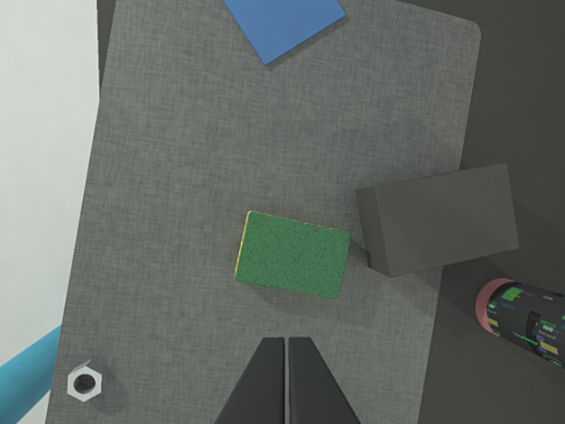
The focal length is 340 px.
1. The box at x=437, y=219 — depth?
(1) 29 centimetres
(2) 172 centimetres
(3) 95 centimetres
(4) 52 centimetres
(1)
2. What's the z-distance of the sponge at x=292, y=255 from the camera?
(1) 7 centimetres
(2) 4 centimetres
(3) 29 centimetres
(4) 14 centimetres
(3)
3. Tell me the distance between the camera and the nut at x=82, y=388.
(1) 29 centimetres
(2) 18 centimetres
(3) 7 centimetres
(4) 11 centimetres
(1)
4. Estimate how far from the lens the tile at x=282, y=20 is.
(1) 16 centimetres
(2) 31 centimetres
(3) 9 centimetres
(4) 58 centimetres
(2)
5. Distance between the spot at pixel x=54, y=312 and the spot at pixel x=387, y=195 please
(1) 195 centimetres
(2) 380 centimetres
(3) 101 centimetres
(3)
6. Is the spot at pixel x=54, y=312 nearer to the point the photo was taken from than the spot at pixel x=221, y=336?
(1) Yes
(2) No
(2)
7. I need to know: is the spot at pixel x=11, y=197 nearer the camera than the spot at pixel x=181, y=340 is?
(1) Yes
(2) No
(2)
